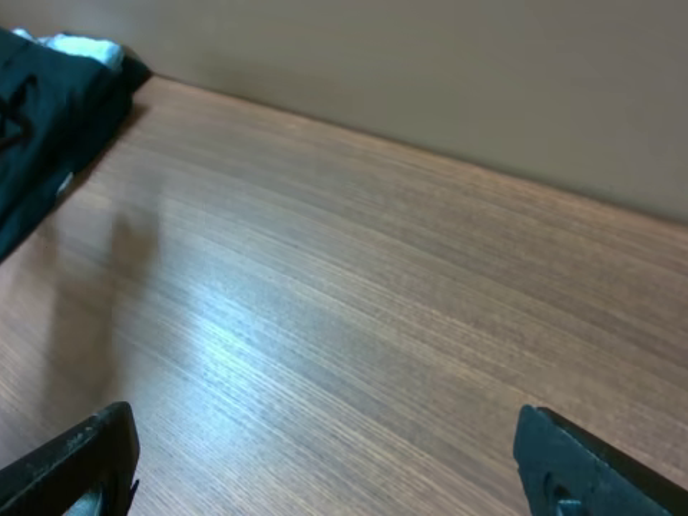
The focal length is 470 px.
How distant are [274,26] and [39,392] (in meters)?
0.368

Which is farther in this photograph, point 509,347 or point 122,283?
point 122,283

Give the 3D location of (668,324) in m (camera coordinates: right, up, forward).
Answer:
(0.213, -0.044, 0.306)

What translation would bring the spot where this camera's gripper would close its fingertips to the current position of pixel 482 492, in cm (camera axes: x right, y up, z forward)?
(8.5, -10.6, 18.5)

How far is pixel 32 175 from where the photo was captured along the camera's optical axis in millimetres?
491

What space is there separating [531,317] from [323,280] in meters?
0.160

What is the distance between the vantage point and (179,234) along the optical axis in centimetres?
44.3

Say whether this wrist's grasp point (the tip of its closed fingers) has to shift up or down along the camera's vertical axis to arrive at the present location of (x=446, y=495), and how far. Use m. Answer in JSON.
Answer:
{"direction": "down", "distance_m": 0.110}

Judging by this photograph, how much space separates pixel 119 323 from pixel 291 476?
0.208 m

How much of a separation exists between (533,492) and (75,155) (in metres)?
0.572

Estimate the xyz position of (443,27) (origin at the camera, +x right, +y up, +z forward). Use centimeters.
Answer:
(6.5, 15.2, 30.5)

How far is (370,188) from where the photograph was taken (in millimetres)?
421

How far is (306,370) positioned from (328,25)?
10.42 inches

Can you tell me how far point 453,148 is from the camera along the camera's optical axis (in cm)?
41.0

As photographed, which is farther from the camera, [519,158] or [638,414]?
[519,158]

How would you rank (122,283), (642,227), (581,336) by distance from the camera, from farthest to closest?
1. (122,283)
2. (642,227)
3. (581,336)

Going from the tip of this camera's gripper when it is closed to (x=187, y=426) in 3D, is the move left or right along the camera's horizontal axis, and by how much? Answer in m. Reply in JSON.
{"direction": "left", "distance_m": 0.115}

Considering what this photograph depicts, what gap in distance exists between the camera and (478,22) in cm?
28.9

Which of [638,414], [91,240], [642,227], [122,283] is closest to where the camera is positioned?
[638,414]

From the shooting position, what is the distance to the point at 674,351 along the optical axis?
297 millimetres

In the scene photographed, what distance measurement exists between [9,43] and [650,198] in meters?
0.708

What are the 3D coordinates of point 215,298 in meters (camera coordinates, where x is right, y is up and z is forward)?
(-0.110, -0.035, 0.395)

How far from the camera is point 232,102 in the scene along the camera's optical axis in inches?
20.95

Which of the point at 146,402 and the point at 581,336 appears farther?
the point at 146,402

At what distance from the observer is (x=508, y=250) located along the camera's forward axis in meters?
0.359

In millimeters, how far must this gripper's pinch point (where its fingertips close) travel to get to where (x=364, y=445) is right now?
232

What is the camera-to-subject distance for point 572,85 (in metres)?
0.292
